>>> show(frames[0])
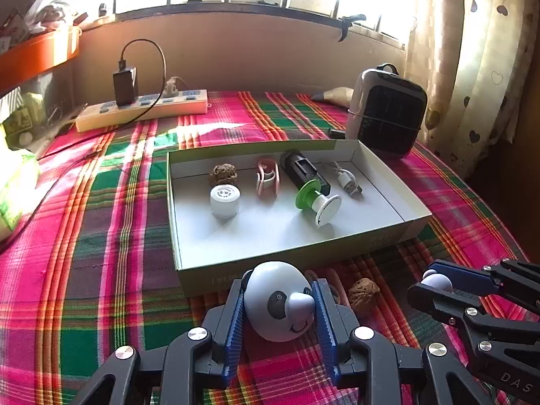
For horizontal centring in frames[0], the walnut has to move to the left.
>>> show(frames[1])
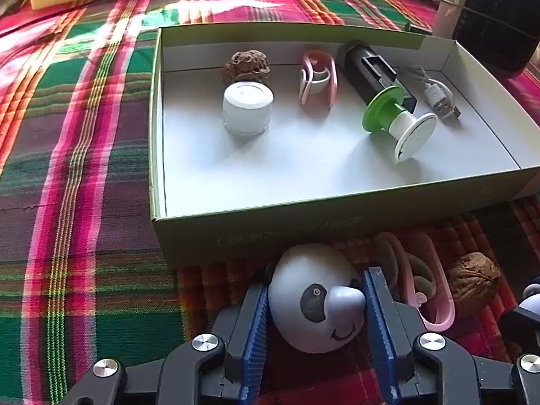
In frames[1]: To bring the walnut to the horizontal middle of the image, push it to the left.
